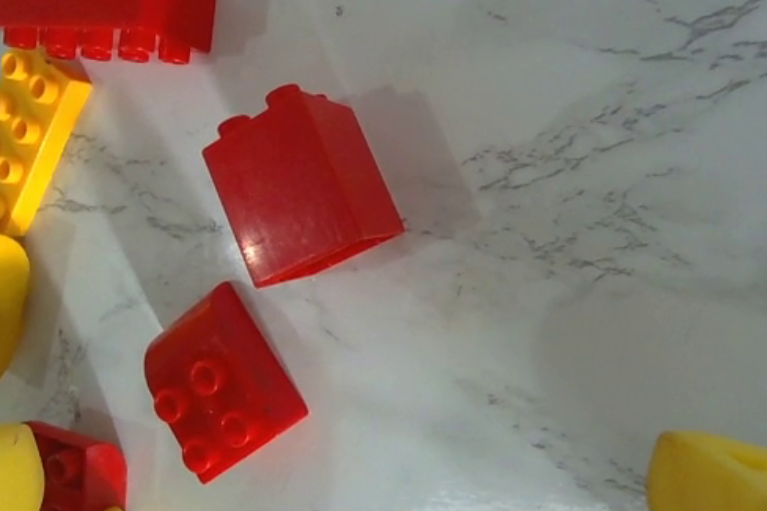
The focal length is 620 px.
Would a hand coming straight in from the left edge of the frame pass the red lego at (227, 398)'s horizontal position before reaching the yellow brick at (38, 98)'s? no
If this photo were rotated 90 degrees clockwise, would the red lego at (227, 398) be below or above the yellow brick at (38, 98)? below
